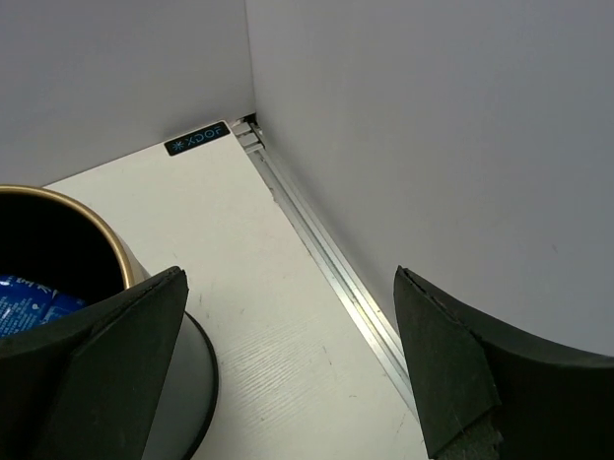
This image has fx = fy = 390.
**Question:** Tell me the distance from the camera to the point at x=404, y=42. [cm]
**Answer:** 29.8

**Question:** How far into the scene is the point at x=53, y=86, counting from the camera in cm?
**Answer:** 49.4

**Question:** Camera-wise, the point at x=453, y=230 or the point at x=202, y=437, which is closer?
**Answer:** point at x=453, y=230

**Question:** whats closer to the camera the point at x=311, y=360 or the point at x=319, y=57
**Answer:** point at x=319, y=57

**Question:** Find the depth of the point at x=167, y=283. [cm]
**Answer:** 12.6

